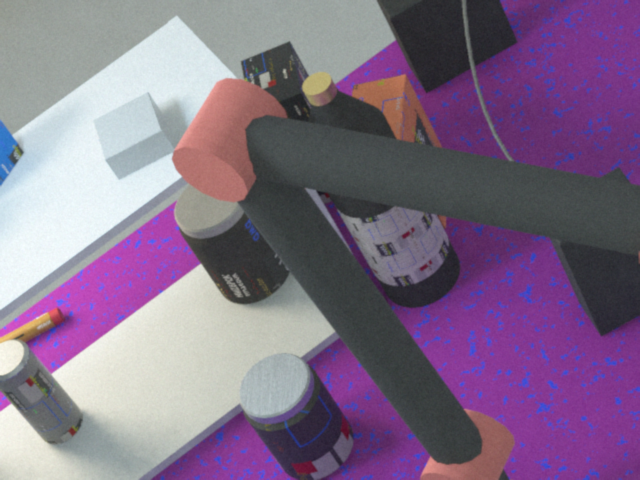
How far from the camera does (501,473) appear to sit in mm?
1690

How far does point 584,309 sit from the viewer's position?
1.89 m

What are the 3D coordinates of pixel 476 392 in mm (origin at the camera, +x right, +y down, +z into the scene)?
(159, 155, 1895)

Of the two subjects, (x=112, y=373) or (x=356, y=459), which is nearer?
(x=356, y=459)

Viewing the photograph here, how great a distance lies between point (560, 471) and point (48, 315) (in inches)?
26.78

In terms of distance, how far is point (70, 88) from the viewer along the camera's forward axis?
155.99 inches

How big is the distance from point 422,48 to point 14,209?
0.55m

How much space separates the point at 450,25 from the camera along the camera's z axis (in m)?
2.14

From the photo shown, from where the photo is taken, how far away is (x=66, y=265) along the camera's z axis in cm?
177.2

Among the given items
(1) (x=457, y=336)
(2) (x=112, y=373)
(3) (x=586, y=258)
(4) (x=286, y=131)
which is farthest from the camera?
(2) (x=112, y=373)

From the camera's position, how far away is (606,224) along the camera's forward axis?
1281mm

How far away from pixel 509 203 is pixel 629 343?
0.60m

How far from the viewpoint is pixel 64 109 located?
191.5 centimetres

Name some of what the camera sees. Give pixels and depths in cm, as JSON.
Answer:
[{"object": "box", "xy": [133, 136], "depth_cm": 179.6}, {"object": "can", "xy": [37, 394], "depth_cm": 198.5}]

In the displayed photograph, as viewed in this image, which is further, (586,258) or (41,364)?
(41,364)

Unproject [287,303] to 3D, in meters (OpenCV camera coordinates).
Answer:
(-0.036, 0.070, 2.054)

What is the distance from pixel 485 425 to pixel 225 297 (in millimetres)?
499

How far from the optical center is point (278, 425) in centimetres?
182.8
